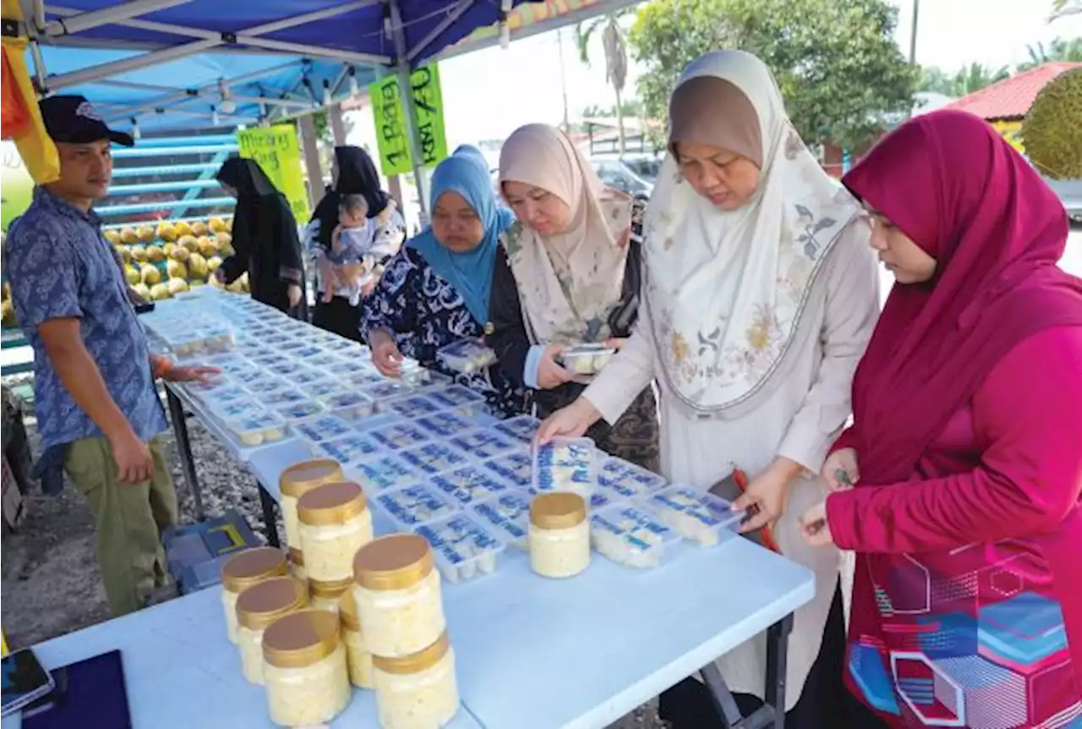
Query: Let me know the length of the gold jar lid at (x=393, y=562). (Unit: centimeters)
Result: about 8.8 centimeters
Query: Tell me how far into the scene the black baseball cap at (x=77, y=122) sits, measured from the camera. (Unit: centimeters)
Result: about 214.6 centimeters
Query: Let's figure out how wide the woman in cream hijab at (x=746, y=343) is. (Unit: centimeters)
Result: about 53.7 centimeters
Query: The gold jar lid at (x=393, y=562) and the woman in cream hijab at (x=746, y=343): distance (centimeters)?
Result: about 71.7 centimeters
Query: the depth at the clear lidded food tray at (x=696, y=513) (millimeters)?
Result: about 1460 millimeters
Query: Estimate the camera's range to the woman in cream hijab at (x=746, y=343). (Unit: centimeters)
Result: about 151.3 centimeters
